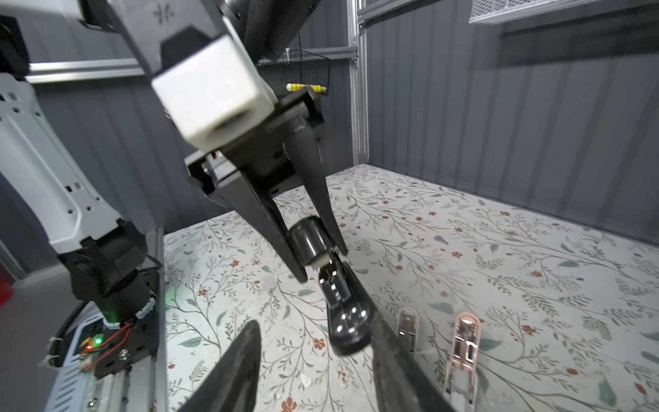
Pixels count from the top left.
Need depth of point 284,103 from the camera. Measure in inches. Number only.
6.0

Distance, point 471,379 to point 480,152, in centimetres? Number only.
53.5

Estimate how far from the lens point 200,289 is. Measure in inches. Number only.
16.5

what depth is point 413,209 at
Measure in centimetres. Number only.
57.2

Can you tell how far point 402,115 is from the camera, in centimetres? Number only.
76.3

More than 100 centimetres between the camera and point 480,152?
no

